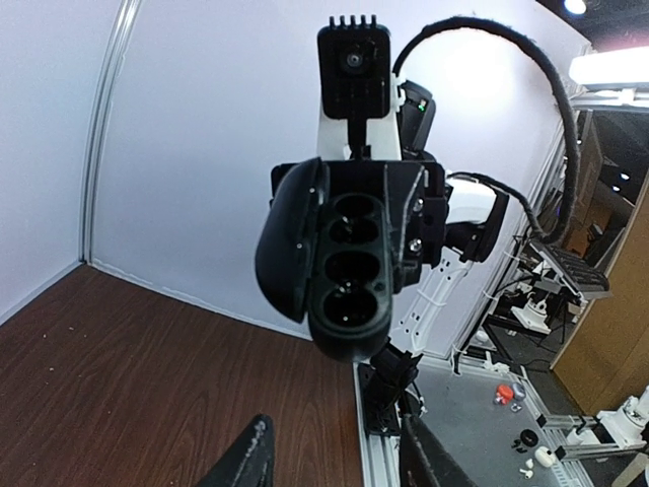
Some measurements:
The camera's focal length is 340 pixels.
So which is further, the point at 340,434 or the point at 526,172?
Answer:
That's the point at 526,172.
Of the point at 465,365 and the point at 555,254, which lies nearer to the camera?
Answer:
Should be the point at 555,254.
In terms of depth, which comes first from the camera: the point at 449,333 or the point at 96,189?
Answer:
The point at 96,189, it seems.
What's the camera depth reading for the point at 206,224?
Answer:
The point at 206,224 sits about 0.725 metres away.
